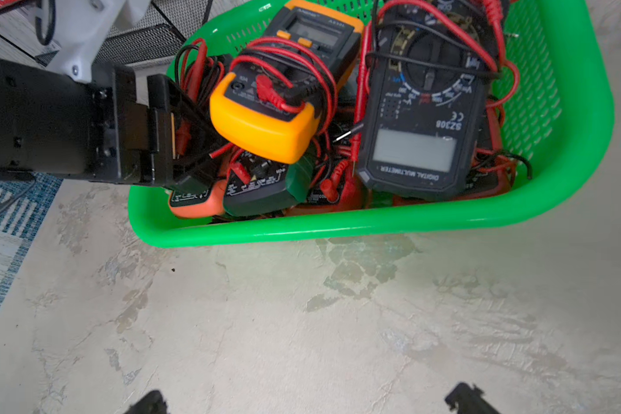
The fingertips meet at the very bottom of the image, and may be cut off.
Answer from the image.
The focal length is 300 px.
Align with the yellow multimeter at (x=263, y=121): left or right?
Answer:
Left
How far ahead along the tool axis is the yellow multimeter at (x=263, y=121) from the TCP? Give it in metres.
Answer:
0.130 m
